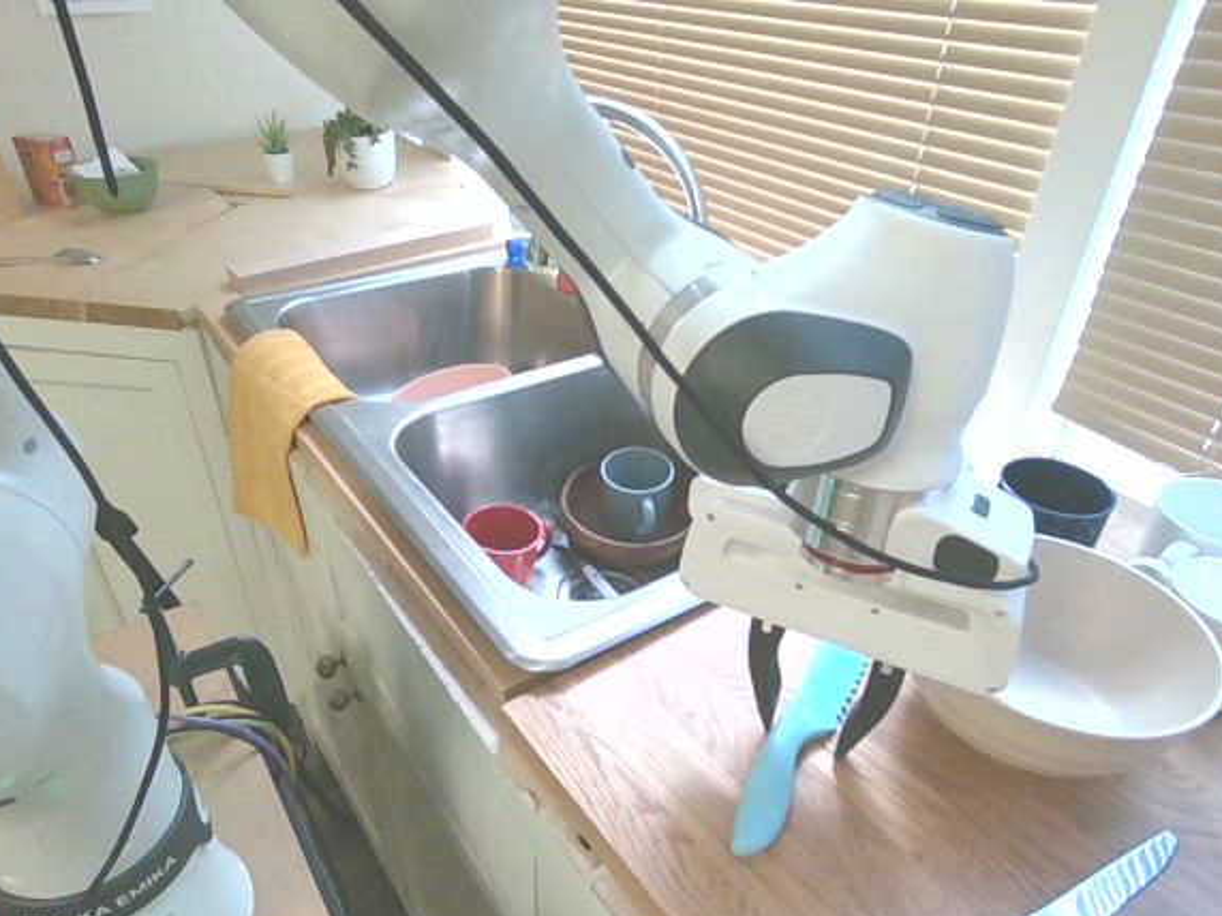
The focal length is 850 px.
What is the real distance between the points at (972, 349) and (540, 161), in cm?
21.7
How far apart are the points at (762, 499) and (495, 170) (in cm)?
23.8
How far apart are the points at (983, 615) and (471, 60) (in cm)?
36.5
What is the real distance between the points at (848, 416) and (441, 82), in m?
0.213
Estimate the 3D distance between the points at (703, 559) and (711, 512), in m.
0.035
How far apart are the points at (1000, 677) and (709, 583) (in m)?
0.169
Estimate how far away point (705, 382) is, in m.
0.363
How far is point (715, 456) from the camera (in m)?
0.380
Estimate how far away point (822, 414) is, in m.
0.370
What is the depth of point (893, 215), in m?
0.369
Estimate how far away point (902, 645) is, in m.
0.484
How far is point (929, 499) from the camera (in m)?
0.427
